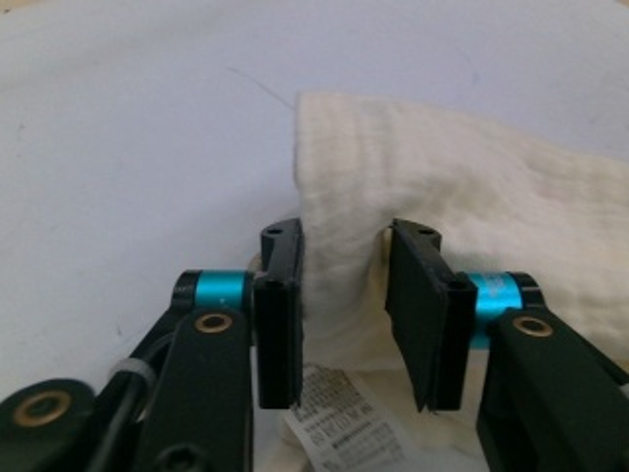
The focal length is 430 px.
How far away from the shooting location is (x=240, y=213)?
178mm

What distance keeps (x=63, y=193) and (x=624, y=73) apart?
0.35 m

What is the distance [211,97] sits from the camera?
217 mm

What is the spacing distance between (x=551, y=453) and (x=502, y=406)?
0.063 ft

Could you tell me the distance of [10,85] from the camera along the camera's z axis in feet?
0.66

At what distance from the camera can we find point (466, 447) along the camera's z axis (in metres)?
0.14

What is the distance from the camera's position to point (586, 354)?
6.5 centimetres

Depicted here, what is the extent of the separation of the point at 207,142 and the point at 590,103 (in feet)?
0.77

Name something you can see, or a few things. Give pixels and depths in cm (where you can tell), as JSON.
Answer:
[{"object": "white care label", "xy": [341, 413], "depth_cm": 13.8}, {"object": "cloth", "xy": [496, 197]}]

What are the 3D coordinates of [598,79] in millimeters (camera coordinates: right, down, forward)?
(188, -104, 285)

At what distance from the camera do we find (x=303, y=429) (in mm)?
134

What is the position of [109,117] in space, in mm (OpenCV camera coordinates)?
(-97, -56, 198)

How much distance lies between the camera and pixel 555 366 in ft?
0.20

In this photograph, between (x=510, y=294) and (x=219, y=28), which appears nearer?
(x=510, y=294)

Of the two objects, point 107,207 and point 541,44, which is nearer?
point 107,207

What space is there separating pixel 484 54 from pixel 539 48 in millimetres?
48

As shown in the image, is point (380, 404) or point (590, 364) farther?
point (380, 404)

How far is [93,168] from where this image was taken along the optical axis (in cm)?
18.0
